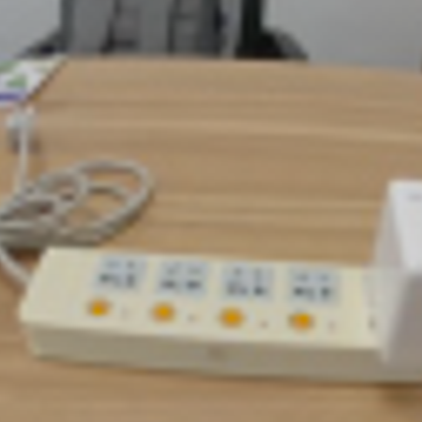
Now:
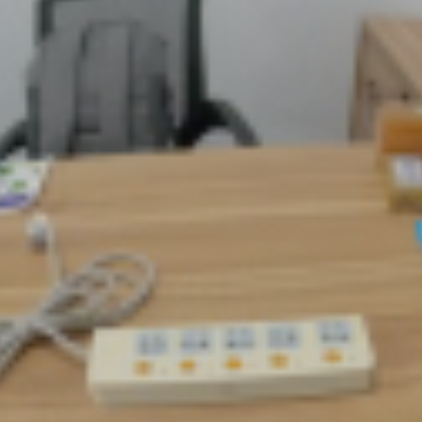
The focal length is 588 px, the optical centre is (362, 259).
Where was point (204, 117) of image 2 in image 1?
[260, 48]
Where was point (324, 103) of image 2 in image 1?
[395, 61]
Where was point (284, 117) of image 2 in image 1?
[350, 70]
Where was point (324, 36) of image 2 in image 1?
out of view
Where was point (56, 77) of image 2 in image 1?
out of view
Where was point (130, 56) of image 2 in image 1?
out of view
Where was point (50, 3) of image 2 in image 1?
out of view
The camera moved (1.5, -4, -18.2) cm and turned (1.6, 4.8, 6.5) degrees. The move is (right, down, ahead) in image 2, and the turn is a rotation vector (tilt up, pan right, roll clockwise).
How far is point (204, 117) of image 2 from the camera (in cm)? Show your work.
In image 1: (260, 48)
Lens distortion: too large to triangulate
Depth ~ 134.2 cm
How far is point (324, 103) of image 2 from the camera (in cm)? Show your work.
In image 1: (395, 61)
Lens distortion: too large to triangulate
Depth ~ 202.6 cm
